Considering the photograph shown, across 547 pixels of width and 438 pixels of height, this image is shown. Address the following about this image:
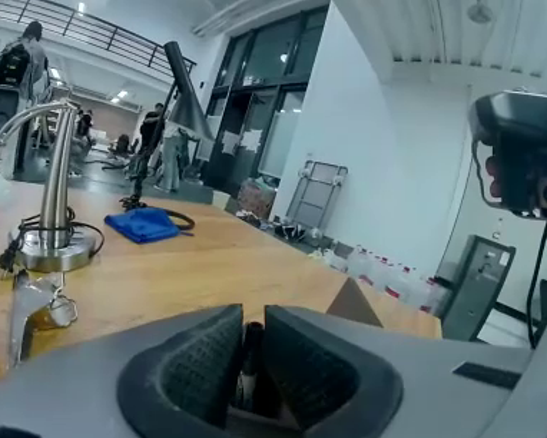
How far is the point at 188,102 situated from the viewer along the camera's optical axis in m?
0.530

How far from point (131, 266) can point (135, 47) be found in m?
6.216

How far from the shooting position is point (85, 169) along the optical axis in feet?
8.653

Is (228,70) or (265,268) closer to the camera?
(265,268)

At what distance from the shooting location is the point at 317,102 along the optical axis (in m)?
2.951

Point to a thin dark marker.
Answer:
(251,362)

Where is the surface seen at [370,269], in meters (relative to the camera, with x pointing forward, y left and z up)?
(2.367, -1.101, -0.586)

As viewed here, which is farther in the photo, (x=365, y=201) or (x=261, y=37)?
(x=261, y=37)

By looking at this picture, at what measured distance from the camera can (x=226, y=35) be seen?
14.492 feet

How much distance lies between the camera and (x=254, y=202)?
3400 millimetres

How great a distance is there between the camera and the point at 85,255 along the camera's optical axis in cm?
27.7

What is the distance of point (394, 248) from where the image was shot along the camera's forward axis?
2.329m

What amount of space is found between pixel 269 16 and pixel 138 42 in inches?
128.30

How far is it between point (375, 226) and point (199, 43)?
6.320 metres

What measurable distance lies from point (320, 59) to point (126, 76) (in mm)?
4555

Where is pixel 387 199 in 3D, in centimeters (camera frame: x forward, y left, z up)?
(239.2, -133.3, 21.1)

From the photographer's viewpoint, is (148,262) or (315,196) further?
(315,196)

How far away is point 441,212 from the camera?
6.664 feet
